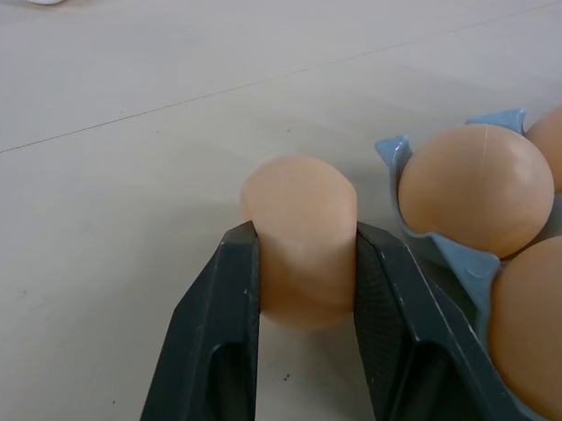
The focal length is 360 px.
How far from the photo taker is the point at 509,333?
0.261 ft

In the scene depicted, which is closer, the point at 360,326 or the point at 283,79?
the point at 360,326

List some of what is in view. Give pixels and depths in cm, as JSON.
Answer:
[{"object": "loose egg", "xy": [299, 237], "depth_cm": 8.6}]

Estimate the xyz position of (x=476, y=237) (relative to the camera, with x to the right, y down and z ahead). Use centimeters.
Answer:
(5.1, 0.7, 9.3)

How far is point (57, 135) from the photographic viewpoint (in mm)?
157

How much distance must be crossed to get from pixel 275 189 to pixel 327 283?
0.089 ft

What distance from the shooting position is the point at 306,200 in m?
0.091

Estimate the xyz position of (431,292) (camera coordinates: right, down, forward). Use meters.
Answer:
(0.030, 0.017, 0.072)

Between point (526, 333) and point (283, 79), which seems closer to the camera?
point (526, 333)

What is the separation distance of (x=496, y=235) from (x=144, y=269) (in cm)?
10.2

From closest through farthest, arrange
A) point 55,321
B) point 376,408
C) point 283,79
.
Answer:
point 376,408, point 55,321, point 283,79

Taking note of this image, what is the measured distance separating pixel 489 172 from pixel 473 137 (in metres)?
0.012

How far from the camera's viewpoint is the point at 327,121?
170 mm

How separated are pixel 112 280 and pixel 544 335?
11.4 centimetres

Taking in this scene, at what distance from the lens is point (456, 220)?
0.095 meters

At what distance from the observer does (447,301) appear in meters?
0.071

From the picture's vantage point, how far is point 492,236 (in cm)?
9.2

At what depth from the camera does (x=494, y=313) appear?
0.084 meters
